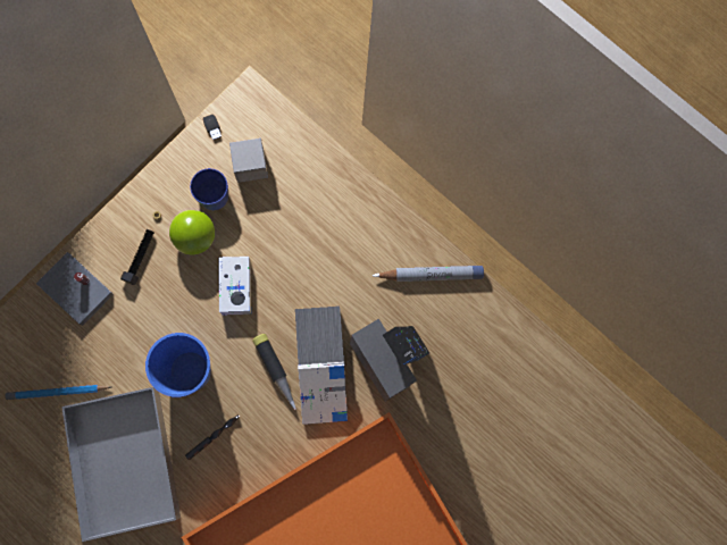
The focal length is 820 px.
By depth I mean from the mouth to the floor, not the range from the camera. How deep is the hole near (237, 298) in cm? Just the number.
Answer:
2.0
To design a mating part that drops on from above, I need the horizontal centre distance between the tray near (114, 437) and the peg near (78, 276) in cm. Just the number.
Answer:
23.1
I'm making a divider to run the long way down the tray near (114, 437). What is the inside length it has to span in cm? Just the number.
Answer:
15.4
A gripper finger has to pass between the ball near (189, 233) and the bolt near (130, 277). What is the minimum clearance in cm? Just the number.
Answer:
2.6
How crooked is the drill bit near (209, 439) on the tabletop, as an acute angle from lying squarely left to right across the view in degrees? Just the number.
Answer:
40
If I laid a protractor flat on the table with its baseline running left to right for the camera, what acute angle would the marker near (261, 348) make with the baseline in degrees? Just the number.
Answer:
62
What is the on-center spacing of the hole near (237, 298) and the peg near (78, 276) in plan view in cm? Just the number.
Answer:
19.5
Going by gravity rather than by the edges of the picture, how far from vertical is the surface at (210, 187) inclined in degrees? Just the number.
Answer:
89
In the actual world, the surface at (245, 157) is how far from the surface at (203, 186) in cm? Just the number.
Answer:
7.2
